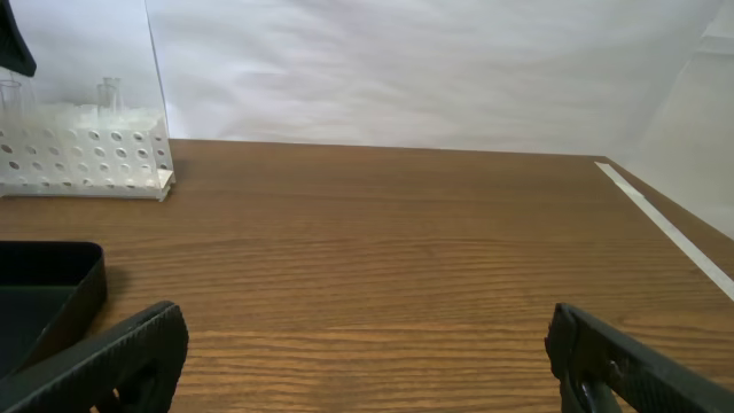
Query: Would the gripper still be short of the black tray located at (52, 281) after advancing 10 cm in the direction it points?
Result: yes
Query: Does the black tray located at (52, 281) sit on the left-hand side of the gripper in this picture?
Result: yes
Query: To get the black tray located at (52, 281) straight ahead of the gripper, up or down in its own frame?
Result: down
